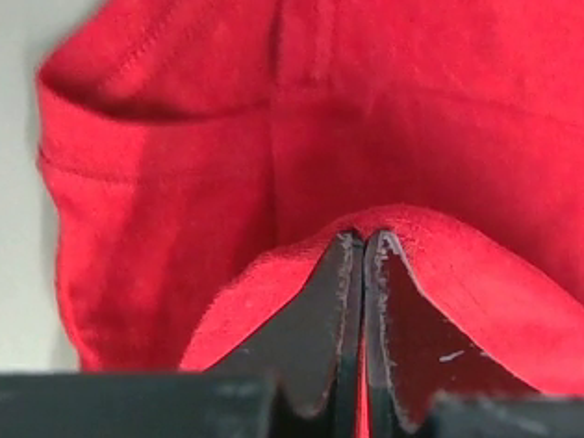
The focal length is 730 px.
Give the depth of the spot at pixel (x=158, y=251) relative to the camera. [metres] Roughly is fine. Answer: Close to 0.24 m.
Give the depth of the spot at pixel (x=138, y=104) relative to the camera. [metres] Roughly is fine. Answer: Close to 0.22 m.
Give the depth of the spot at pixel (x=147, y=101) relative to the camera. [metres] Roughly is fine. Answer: Close to 0.22 m.
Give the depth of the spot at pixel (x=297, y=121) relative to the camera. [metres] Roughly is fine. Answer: Close to 0.23 m.
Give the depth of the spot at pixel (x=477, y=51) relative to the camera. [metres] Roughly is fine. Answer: Close to 0.24 m.
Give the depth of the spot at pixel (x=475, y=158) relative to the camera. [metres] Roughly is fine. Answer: Close to 0.26 m.
